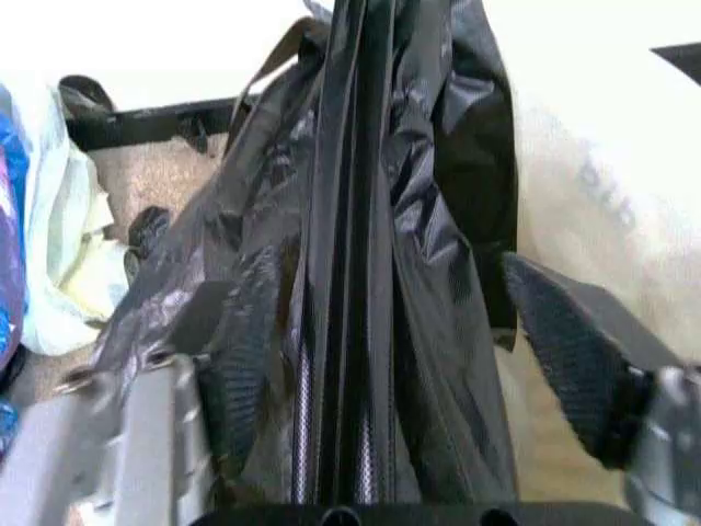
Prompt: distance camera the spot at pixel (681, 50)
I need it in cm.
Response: 40.8 centimetres

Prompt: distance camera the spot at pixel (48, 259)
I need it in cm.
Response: 43.2 centimetres

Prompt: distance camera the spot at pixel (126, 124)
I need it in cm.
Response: 55.1 centimetres

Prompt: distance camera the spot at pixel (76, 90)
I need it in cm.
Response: 51.7 centimetres

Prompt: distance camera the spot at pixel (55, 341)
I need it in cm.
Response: 44.6 centimetres

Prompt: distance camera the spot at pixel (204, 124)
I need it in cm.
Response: 53.7 centimetres

